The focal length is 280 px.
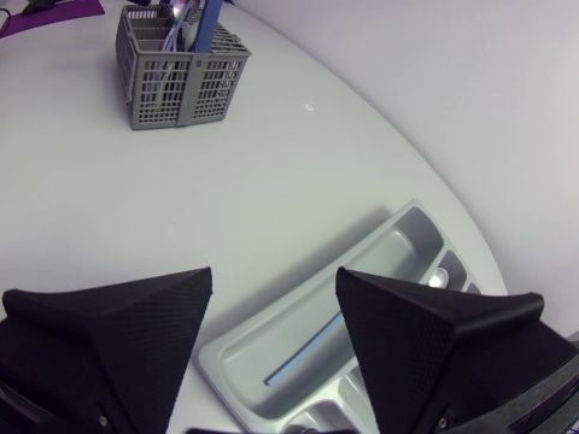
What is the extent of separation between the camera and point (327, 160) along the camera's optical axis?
17.39 inches

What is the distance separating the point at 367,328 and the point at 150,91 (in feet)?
1.079

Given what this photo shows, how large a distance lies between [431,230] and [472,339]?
0.373 metres

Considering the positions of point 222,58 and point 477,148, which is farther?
point 477,148

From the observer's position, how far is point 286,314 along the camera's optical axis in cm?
26.0

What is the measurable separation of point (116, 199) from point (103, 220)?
29 mm

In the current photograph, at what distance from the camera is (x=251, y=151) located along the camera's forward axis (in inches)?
14.93

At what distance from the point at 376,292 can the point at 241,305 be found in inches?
7.69

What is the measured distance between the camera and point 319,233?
1.129 ft

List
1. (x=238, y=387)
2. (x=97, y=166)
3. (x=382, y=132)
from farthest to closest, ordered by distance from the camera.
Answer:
(x=382, y=132) → (x=97, y=166) → (x=238, y=387)

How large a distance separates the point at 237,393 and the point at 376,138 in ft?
1.840

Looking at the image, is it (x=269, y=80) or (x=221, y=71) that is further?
(x=269, y=80)

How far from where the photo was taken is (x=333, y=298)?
0.294m

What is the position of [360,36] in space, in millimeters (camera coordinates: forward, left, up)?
(640, -208, 509)

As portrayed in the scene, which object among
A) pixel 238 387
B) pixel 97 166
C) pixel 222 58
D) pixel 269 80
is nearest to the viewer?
pixel 238 387

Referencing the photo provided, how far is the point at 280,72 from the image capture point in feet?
1.902

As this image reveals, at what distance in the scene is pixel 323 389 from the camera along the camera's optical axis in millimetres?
193

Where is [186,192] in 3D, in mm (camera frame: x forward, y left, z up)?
(294, 117, 27)

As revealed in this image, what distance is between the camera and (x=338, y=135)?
1.673ft

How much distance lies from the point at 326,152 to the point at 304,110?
4.78 inches

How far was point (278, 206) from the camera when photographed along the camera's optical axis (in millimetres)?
340

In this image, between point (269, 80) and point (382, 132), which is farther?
point (382, 132)

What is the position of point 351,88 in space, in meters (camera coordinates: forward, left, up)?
(0.731, -0.187, 0.375)
